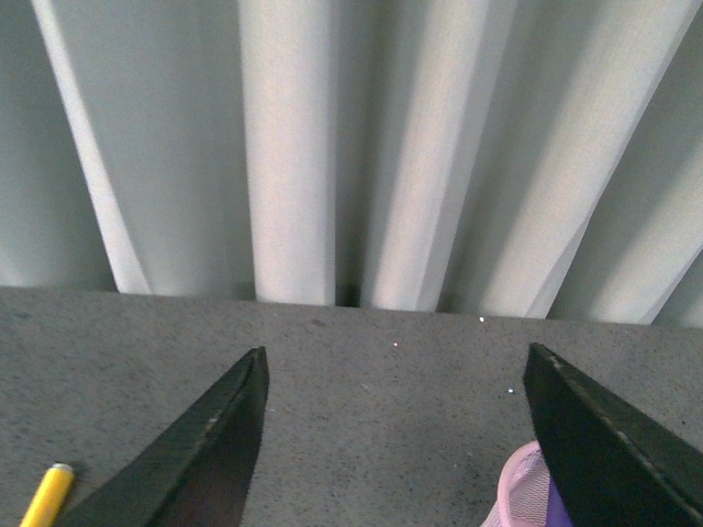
[INFO] claw alignment to the yellow marker: 20.1 centimetres to the left / 19.4 centimetres down
[INFO] distance camera to the yellow marker: 27.9 centimetres
